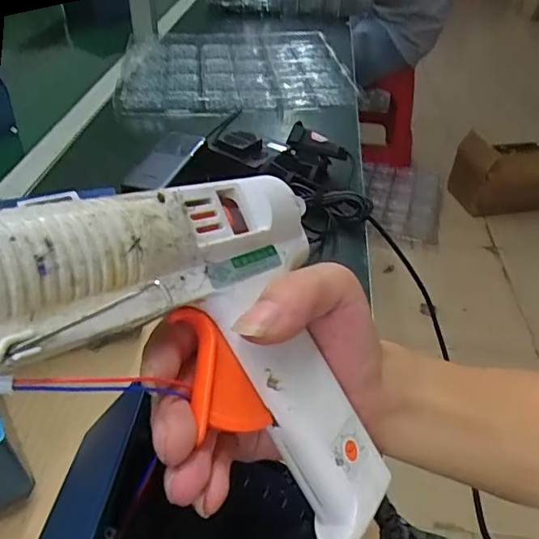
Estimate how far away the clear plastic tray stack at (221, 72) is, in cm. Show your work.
Edge pixels: (117, 82), (352, 75)
Actual span ≈ 42.0 cm
Apparent span = √((352 - 117)² + (82 - 75)²) = 235 px
Focal length ≈ 520 px
Depth = focal length · actual span / apparent span = 520 · 42.0 / 235 = 92.9 cm
